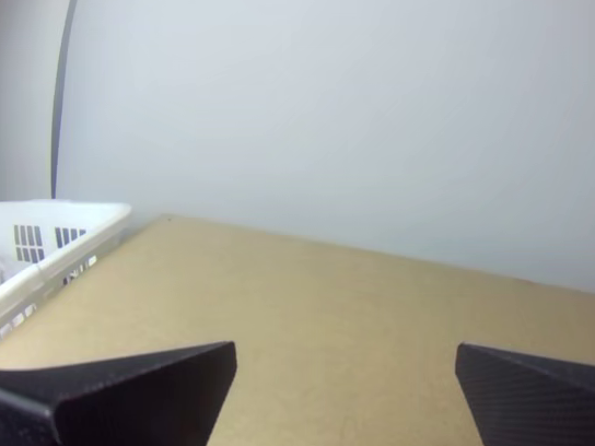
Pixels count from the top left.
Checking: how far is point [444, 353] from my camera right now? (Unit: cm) 32.7 cm.
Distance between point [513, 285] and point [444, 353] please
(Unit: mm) 268 mm.
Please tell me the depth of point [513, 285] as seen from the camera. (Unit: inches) 20.1 in.
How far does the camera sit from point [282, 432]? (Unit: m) 0.222 m.
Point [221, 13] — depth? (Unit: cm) 60.8 cm.
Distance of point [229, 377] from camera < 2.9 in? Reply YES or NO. NO.
